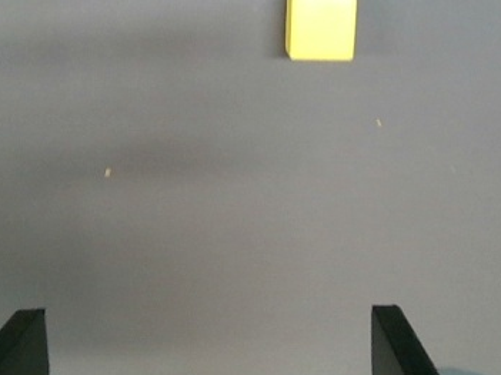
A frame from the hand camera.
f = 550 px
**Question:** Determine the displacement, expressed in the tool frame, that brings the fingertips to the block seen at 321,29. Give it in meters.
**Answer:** right by 0.070 / up by 0.095 / forward by 0.263

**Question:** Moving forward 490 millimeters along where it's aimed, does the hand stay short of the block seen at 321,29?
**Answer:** No.

